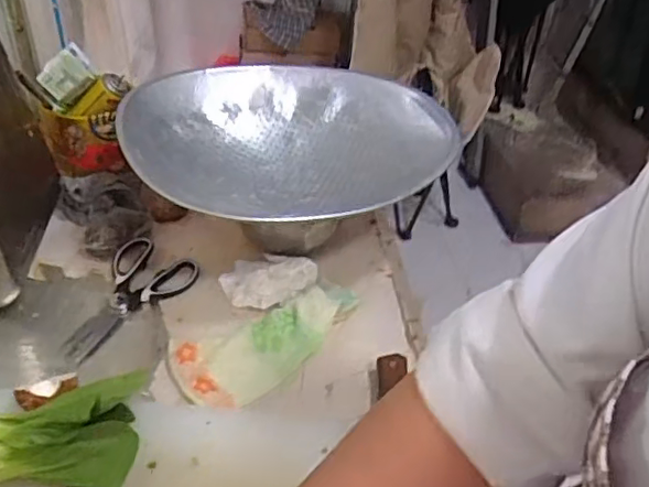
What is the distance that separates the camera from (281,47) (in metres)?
1.986

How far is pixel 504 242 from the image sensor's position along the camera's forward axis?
205.2cm

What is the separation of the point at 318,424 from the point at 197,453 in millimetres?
113

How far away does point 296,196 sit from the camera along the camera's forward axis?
0.833m

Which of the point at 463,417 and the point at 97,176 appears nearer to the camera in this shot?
the point at 463,417

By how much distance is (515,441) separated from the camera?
35.4cm

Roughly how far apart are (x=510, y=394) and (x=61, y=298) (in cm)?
56.7

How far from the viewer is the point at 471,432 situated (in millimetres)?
359

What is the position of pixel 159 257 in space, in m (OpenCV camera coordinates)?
(-0.211, 0.017, 0.817)

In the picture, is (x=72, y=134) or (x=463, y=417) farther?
(x=72, y=134)

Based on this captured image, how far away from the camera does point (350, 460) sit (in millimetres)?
387

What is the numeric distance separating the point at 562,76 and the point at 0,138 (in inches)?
74.69

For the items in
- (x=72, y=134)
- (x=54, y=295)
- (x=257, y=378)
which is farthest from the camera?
(x=72, y=134)

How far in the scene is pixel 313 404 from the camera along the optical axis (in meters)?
0.680

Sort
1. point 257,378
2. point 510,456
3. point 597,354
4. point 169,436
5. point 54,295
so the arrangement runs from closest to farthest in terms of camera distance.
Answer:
point 597,354
point 510,456
point 169,436
point 257,378
point 54,295

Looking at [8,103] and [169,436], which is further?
[8,103]

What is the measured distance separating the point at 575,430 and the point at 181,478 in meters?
0.346

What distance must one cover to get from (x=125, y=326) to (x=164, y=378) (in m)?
0.090

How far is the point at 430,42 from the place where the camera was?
193.6 centimetres

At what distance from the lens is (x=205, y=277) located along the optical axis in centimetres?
80.9

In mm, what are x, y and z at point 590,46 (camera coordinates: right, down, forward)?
(833, -623, 2105)

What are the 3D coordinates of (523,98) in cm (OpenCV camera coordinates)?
(65.9, -48.5, 221.1)

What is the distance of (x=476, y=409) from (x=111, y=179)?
666 mm
